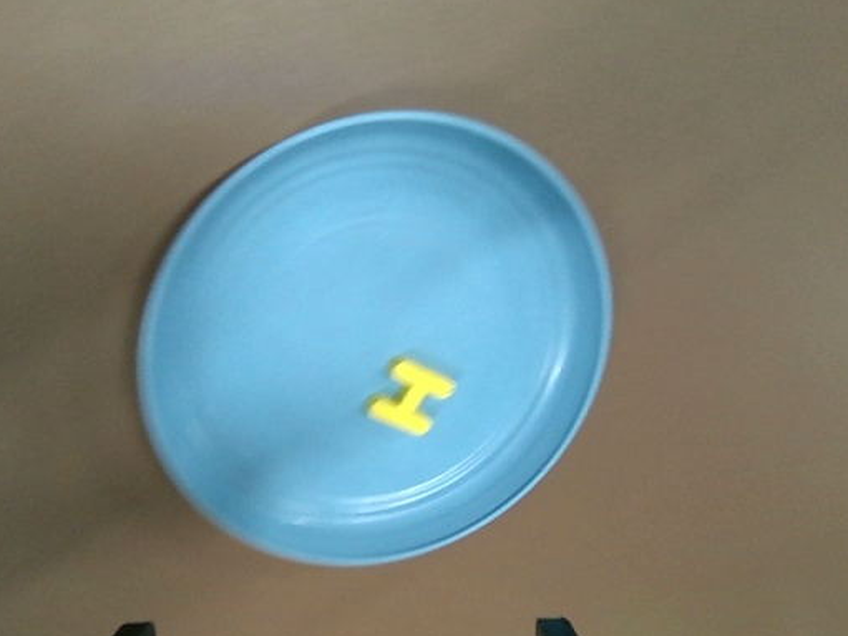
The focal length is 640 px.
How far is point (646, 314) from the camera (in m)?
0.317
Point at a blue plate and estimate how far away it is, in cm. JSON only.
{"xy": [272, 276], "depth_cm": 25.1}
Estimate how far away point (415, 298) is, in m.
0.272
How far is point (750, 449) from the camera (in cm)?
38.2
